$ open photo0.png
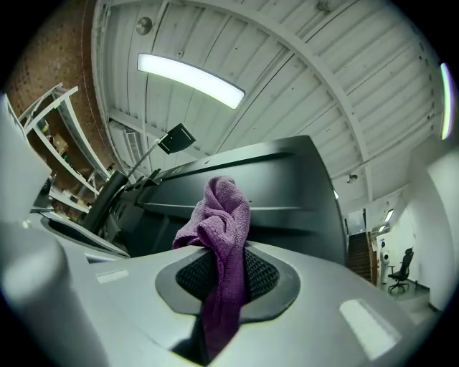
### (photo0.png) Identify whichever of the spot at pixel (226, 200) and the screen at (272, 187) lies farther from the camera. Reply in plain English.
Probably the screen at (272, 187).

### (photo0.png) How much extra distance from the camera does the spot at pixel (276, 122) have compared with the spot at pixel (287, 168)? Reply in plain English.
Roughly 107.0 cm farther from the camera.

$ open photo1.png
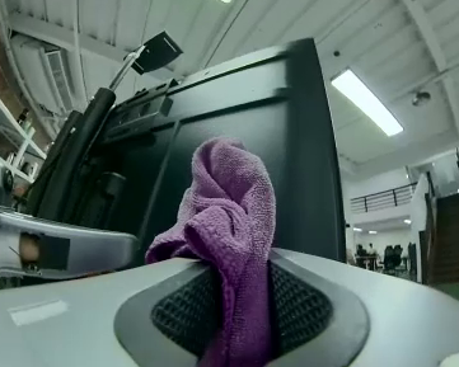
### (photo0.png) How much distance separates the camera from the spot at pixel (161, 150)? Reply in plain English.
Around 217.1 cm.

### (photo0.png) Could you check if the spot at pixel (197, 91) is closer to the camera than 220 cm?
Yep.

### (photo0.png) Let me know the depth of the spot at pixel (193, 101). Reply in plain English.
Around 121.3 cm.

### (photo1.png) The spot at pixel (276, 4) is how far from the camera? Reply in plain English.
Maybe 107.6 cm.

